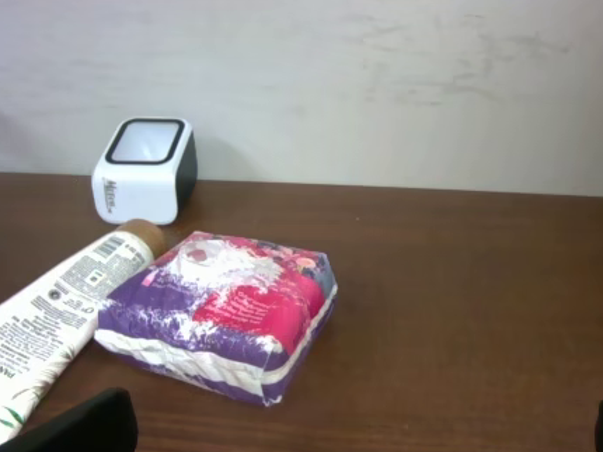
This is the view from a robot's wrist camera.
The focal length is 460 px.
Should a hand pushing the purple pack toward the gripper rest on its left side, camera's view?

yes

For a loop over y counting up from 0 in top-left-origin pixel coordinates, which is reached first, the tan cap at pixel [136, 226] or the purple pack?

the tan cap

